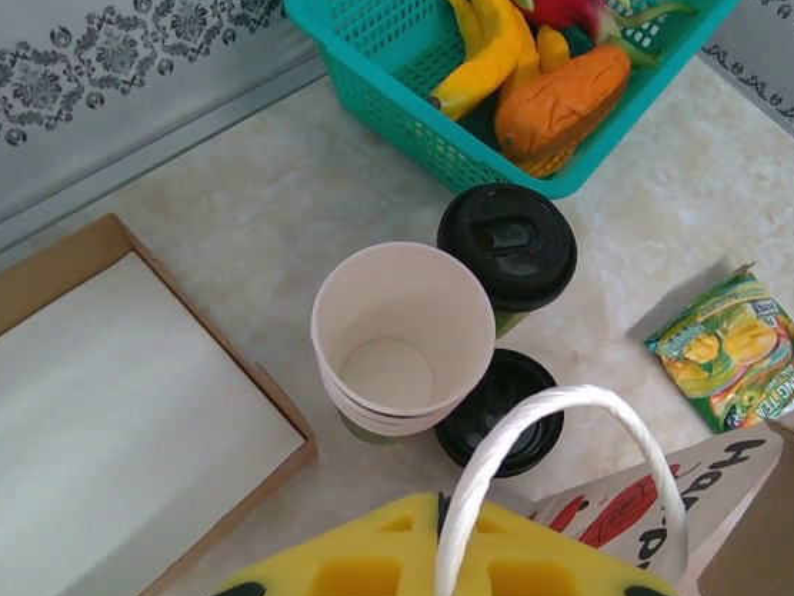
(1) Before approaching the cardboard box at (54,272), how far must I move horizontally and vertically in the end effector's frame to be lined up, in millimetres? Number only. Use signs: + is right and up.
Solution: [-260, -62]
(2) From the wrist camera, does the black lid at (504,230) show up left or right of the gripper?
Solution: right
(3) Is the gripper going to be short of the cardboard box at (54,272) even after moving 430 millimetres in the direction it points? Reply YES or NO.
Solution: NO
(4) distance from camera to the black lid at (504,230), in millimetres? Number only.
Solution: 343
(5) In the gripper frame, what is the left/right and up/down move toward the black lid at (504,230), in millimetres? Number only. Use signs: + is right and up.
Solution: [36, -29]
